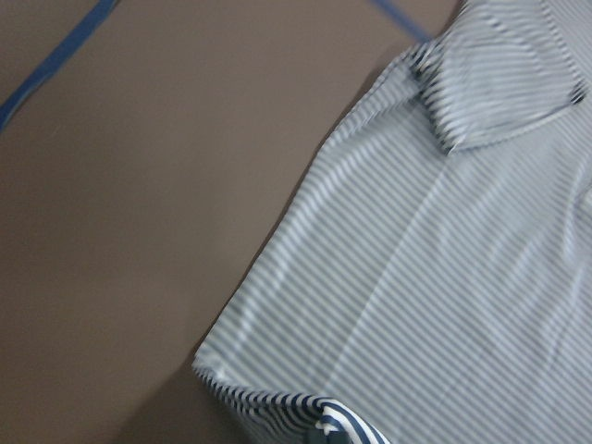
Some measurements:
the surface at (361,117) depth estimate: 315 mm
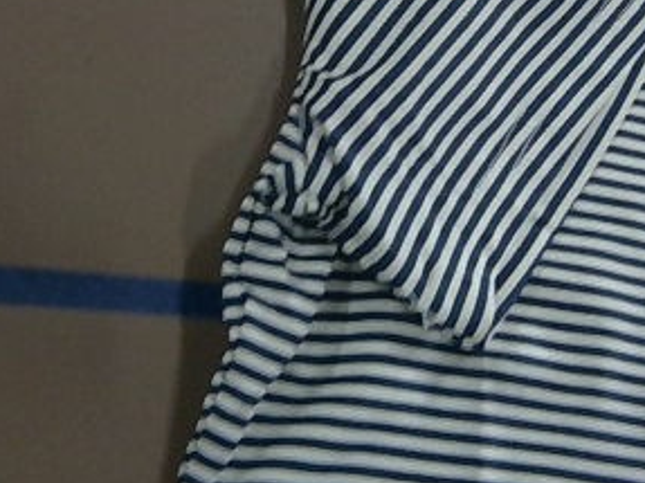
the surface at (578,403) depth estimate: 310 mm
